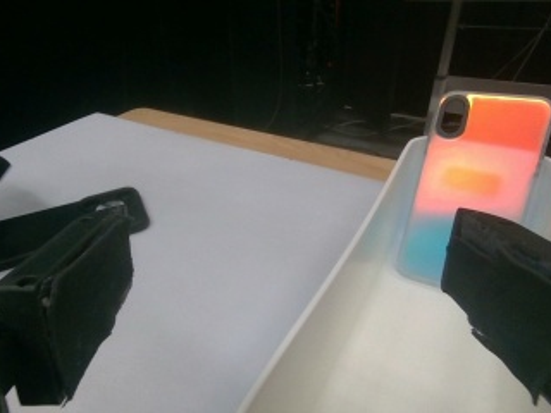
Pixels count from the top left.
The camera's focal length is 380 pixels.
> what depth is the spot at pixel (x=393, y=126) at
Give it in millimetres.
2096 mm
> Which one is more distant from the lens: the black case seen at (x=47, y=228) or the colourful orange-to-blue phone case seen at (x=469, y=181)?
the black case
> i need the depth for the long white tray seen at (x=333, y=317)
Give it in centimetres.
20.1 cm
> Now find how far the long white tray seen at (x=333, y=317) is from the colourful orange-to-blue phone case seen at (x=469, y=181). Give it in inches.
6.5 in
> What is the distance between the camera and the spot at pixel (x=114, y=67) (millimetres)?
1378 mm
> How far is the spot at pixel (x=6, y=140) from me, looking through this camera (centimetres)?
107.3 cm
